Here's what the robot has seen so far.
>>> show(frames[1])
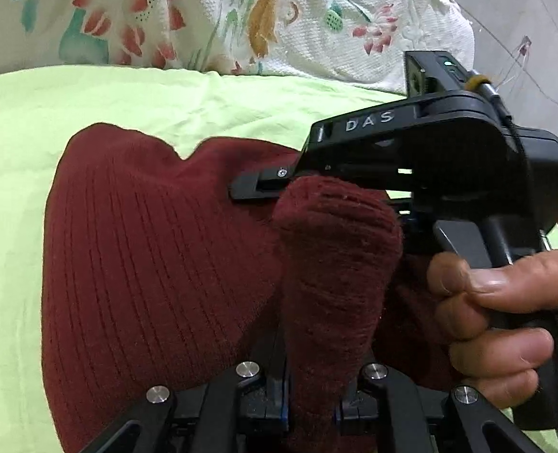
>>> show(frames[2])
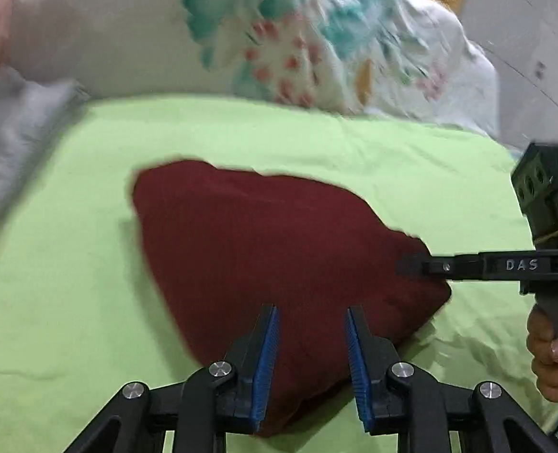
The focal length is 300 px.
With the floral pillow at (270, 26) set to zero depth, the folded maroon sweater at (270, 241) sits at -29.8 cm.
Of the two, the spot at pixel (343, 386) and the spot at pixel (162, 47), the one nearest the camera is the spot at pixel (343, 386).
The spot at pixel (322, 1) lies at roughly 53.5 cm from the camera.
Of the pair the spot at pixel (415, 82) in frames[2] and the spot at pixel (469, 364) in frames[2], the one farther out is the spot at pixel (415, 82) in frames[2].
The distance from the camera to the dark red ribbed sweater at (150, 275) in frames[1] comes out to 13.3 cm.
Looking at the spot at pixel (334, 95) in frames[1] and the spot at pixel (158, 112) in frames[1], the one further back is the spot at pixel (334, 95) in frames[1].
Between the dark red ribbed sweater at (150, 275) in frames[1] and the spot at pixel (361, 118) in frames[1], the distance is 12.1 cm.
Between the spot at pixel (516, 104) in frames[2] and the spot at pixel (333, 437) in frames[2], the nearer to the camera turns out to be the spot at pixel (333, 437) in frames[2].
